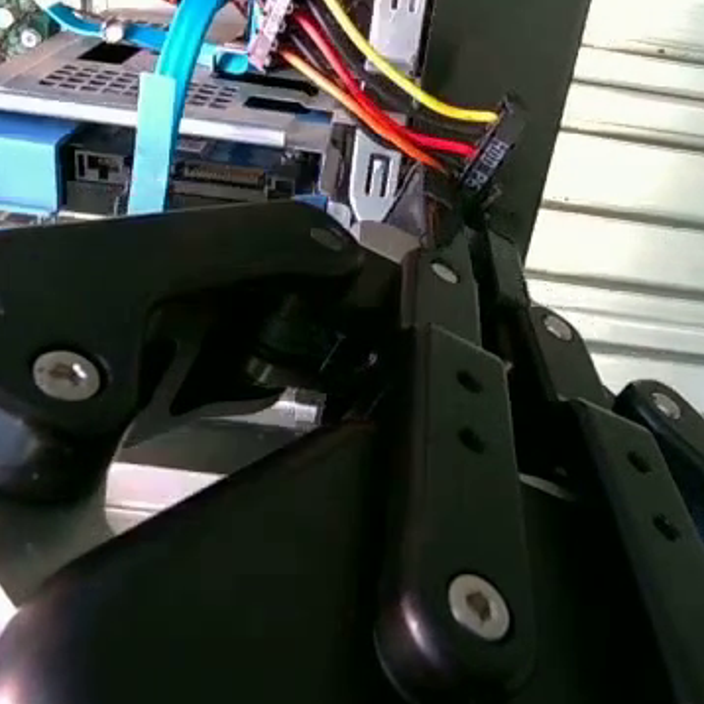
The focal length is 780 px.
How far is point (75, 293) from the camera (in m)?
0.081
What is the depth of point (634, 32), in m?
0.348
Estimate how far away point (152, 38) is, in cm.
27.6
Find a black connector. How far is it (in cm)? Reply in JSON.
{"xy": [484, 156], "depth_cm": 16.1}
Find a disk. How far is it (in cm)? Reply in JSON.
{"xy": [38, 156], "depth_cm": 21.4}
